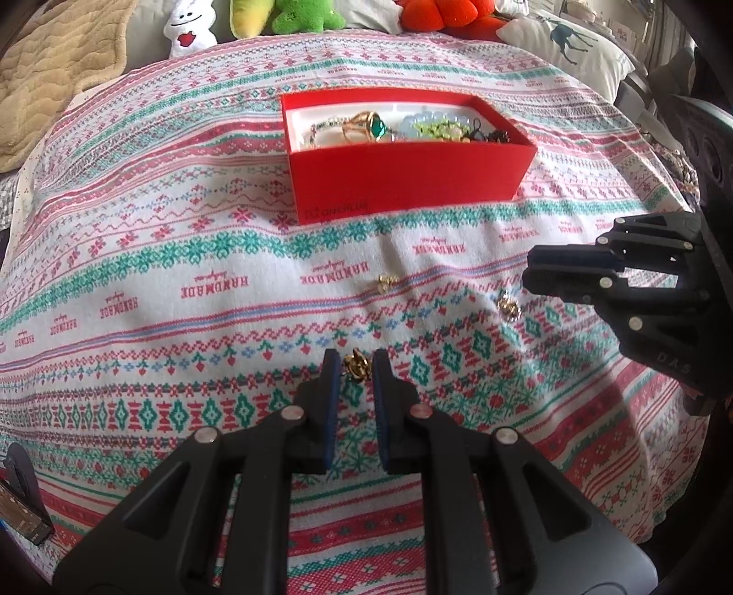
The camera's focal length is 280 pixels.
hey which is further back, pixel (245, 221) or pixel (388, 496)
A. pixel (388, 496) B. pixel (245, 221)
B
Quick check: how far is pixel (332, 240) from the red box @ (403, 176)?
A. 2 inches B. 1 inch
A
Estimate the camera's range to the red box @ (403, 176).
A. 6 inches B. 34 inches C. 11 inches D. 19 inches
A
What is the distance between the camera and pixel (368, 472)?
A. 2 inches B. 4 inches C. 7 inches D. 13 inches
B
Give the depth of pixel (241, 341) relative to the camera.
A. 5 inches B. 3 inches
A
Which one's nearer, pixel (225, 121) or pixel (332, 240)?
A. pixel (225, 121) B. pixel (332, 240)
B
